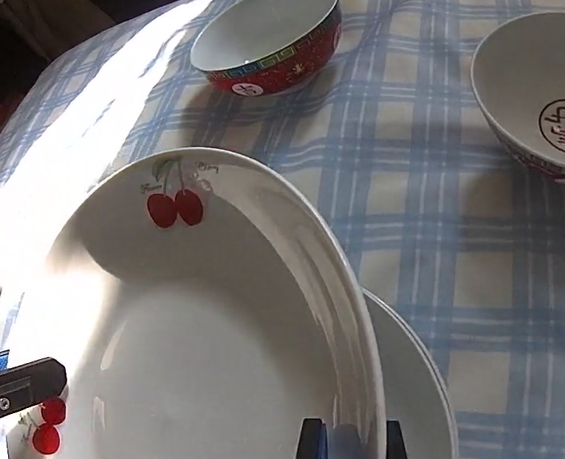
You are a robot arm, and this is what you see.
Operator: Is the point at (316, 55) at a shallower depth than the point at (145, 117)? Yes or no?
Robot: Yes.
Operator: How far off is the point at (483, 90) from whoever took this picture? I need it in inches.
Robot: 8.3 inches.
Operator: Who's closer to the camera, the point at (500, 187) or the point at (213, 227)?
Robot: The point at (213, 227).
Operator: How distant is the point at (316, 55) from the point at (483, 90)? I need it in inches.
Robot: 4.7 inches.
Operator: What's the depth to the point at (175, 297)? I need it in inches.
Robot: 6.9 inches.
